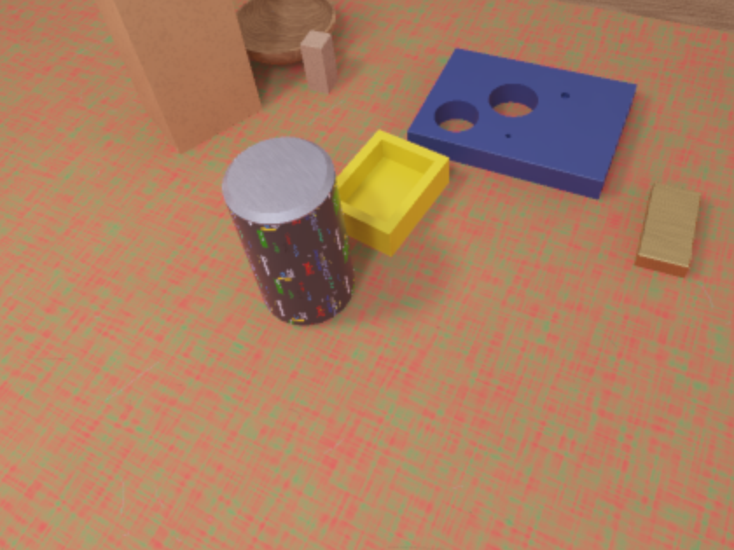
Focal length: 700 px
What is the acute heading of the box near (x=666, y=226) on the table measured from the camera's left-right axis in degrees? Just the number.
68

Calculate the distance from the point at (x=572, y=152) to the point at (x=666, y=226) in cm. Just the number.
8

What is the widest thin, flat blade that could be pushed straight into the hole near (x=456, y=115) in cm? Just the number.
4

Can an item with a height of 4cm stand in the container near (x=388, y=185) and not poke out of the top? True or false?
false

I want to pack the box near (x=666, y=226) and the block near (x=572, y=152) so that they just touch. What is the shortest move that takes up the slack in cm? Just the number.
3

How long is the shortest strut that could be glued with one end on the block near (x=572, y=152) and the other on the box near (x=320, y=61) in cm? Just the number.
9

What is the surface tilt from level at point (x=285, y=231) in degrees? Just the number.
89

